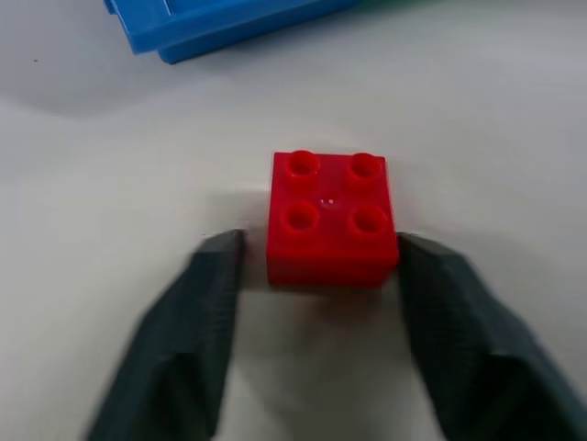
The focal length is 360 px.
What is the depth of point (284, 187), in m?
0.095
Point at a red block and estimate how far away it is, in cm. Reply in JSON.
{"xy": [333, 219], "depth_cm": 8.7}
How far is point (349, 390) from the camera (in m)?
0.084
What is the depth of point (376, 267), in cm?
8.8
